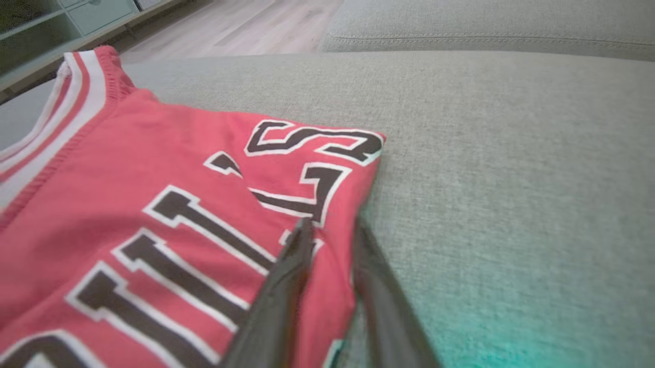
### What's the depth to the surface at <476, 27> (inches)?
12.8

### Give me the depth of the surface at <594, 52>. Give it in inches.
11.4

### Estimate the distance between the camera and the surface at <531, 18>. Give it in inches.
12.0

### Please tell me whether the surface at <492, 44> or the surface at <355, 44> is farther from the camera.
surface at <355, 44>

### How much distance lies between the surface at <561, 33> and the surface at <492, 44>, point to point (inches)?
3.2

